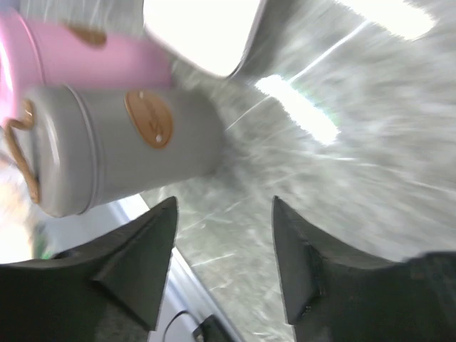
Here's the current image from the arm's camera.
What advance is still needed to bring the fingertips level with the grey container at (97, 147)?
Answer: About 0.059 meters
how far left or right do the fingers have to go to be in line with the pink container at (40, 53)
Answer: Left by 0.164 meters
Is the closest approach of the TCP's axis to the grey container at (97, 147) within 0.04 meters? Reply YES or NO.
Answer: NO
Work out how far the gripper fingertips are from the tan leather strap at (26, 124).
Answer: About 0.169 meters
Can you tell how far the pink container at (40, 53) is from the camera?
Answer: About 0.241 meters
